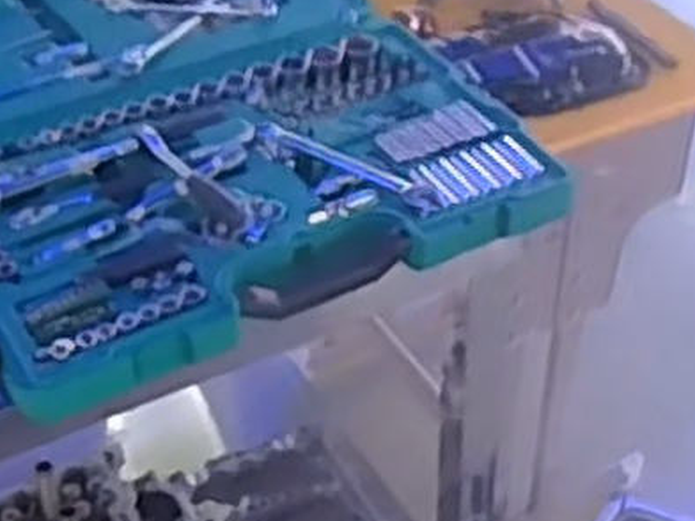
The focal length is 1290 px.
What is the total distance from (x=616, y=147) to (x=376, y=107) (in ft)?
1.110

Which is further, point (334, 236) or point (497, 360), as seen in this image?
point (497, 360)

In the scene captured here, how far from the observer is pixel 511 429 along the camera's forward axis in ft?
5.306

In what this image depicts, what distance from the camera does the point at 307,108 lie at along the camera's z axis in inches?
50.98

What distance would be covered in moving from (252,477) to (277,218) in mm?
739

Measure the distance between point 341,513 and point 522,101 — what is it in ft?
2.190

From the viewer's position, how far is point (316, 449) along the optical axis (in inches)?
71.98

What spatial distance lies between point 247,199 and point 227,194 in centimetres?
1.8

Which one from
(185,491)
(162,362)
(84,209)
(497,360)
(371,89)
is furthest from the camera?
(185,491)

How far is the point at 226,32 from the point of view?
1448 millimetres

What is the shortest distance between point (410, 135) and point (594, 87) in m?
0.279

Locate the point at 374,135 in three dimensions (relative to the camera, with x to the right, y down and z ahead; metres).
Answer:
(0.027, -0.120, 1.254)

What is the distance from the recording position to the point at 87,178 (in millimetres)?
1219

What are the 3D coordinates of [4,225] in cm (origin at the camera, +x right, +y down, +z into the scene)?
(-30.8, -3.1, 117.6)

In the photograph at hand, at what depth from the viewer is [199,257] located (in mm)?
1128

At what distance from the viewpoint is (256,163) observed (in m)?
1.220

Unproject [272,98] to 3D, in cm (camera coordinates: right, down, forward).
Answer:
(-7.5, -16.3, 131.3)

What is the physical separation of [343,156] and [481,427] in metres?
0.464

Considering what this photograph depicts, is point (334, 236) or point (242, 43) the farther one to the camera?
point (242, 43)

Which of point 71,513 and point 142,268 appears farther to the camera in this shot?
point 71,513

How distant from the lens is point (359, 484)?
1.770m

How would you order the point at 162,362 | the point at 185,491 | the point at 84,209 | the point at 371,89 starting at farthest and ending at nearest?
the point at 185,491, the point at 371,89, the point at 84,209, the point at 162,362

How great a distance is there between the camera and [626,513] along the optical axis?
5.677ft
